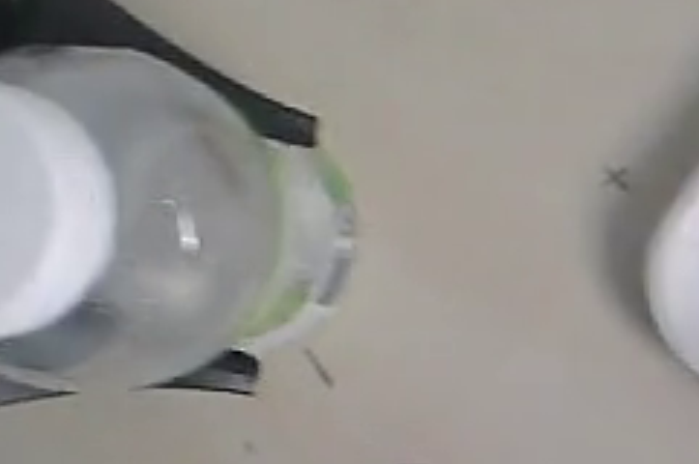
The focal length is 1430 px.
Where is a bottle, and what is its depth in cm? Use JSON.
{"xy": [73, 216], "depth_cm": 21.5}
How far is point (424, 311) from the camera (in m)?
0.43
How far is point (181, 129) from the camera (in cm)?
26.6
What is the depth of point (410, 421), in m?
0.42
